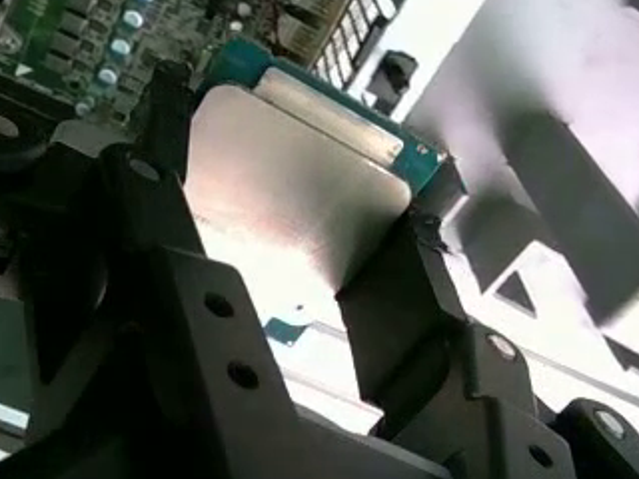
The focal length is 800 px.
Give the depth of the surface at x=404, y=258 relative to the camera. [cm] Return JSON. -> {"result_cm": 14.4}
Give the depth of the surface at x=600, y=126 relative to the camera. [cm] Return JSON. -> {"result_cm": 39.5}
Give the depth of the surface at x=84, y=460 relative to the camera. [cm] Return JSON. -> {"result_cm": 6.9}
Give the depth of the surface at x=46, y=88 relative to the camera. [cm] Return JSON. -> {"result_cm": 34.6}
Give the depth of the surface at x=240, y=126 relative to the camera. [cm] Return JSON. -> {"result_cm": 13.6}
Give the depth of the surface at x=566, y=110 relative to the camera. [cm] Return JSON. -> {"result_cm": 39.0}
